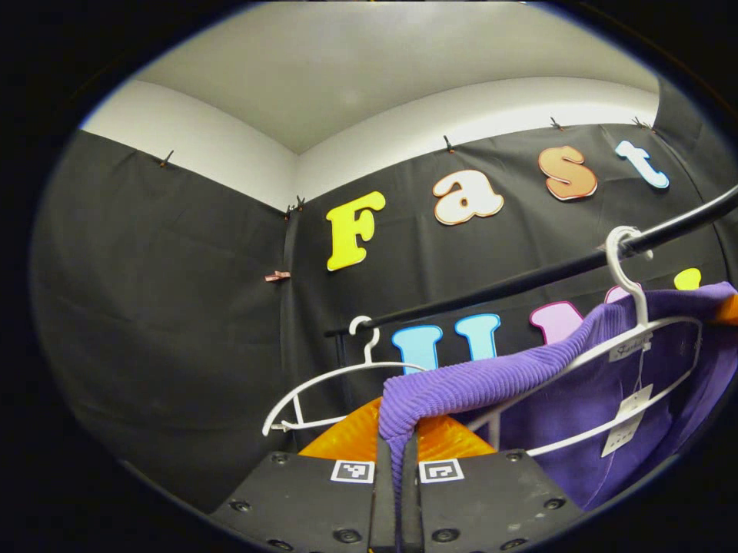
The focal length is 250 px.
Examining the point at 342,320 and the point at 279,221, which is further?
the point at 279,221

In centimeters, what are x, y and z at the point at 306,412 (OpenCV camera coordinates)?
(-27.8, 63.9, 85.9)

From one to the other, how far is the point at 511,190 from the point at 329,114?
5.101 feet

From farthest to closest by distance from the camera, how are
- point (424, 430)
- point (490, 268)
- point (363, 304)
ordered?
point (363, 304) → point (490, 268) → point (424, 430)

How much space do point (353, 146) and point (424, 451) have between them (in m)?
1.84

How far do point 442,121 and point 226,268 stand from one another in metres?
1.47

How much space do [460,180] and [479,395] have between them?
82.7 centimetres

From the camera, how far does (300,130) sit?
155.7 centimetres

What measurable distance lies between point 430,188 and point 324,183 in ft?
3.10

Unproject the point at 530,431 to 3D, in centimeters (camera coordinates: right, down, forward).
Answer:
(12.9, 14.8, 13.2)

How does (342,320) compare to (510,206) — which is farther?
(342,320)

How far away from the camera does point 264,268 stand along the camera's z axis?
1044mm

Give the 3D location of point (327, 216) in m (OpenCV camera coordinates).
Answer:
(-0.187, -0.301, 1.061)

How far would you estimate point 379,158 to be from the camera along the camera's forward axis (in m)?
1.32

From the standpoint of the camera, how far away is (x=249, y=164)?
1.31 m

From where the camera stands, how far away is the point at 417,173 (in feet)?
2.81

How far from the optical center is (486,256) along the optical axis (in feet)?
2.09

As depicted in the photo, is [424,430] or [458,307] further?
[458,307]

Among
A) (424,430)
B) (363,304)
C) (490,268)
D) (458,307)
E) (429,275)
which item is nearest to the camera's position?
(424,430)

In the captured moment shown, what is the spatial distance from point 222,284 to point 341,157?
1247 mm

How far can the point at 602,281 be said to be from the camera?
0.42 meters

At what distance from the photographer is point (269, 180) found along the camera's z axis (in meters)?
1.42

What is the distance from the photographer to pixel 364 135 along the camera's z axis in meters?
1.50
